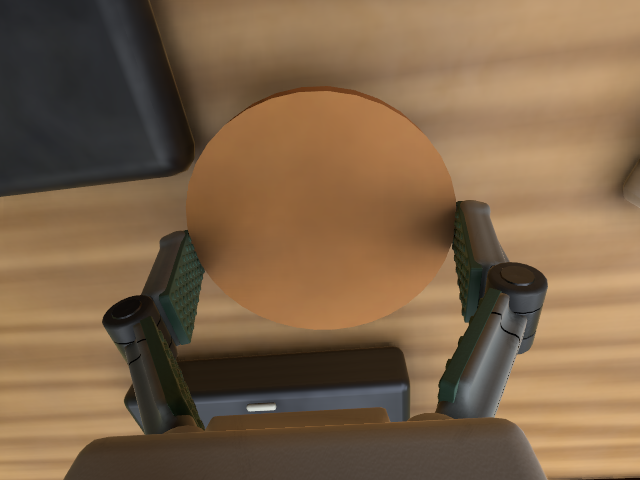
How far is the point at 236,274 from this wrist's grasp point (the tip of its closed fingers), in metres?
0.05

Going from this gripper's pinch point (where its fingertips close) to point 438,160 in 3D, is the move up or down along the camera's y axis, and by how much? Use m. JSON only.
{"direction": "up", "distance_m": 0.033}

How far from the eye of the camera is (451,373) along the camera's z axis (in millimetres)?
79

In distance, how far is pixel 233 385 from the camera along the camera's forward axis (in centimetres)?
25.9

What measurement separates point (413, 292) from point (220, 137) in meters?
0.11

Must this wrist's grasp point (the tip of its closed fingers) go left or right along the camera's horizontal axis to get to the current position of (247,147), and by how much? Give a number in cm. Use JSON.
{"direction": "left", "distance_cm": 2.9}

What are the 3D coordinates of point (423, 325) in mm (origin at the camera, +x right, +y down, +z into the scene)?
(79, 65, 264)

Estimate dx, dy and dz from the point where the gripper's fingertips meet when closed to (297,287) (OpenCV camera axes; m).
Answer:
(-0.012, 0.023, 0.014)

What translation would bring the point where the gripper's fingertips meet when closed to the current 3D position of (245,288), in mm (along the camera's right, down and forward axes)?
(-38, 23, 15)

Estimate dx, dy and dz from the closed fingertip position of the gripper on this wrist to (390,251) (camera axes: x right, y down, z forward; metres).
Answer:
(0.032, 0.004, 0.001)

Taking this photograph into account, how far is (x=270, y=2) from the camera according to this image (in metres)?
0.16

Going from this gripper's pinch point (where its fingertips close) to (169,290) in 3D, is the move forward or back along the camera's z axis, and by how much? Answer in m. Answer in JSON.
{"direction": "back", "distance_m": 0.037}

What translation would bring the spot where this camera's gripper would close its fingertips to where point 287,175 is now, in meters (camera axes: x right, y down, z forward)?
(-0.014, -0.028, -0.016)

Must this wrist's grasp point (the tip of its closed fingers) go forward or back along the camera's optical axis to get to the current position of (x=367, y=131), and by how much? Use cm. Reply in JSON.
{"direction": "back", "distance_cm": 2.7}

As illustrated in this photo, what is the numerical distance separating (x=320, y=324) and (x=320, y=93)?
115mm

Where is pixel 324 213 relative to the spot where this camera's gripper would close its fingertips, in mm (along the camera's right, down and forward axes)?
(1, -13, -8)

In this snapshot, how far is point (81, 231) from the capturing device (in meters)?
0.23

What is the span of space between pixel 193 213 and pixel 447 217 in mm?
111

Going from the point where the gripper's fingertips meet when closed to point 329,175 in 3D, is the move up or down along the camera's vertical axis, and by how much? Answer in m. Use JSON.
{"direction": "up", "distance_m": 0.027}

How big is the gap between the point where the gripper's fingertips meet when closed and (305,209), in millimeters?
18
